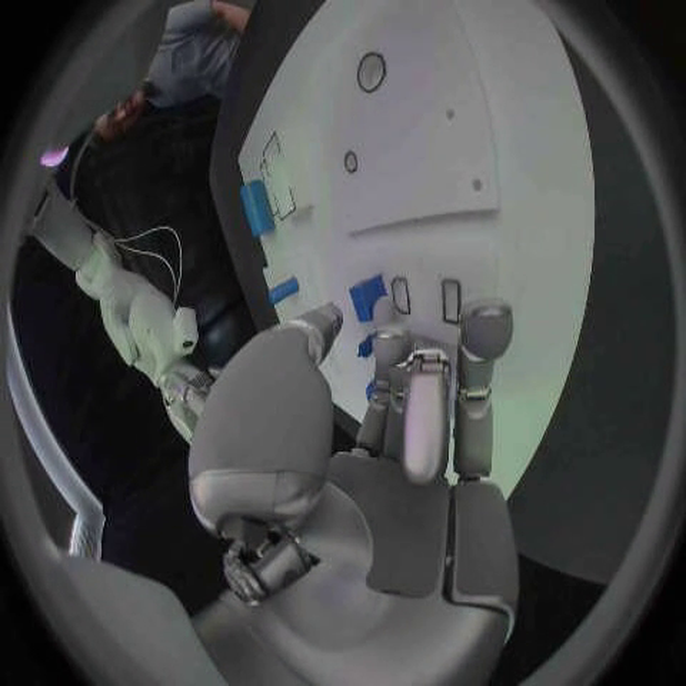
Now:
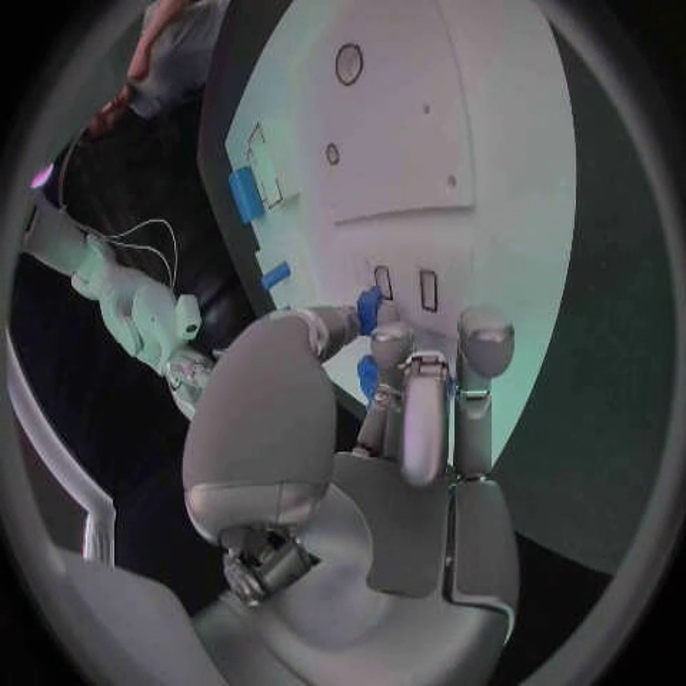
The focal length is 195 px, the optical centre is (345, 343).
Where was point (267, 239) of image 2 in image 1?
[277, 254]
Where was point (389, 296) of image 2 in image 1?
[407, 310]
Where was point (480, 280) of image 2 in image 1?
[504, 288]
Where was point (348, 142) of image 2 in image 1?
[368, 148]
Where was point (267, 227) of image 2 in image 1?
[277, 242]
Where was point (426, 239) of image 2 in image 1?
[448, 247]
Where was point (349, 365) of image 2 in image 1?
[359, 390]
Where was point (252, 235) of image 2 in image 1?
[260, 250]
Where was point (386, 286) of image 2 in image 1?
[404, 300]
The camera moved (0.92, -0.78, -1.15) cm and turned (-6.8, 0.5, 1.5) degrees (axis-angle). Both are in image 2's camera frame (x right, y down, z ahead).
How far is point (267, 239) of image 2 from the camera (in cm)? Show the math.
In image 1: (277, 254)
Lens distortion: too large to triangulate
Depth by eye ~ 26.5 cm
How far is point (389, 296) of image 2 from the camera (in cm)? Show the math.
In image 1: (407, 310)
Lens distortion: too large to triangulate
Depth by eye ~ 14.8 cm
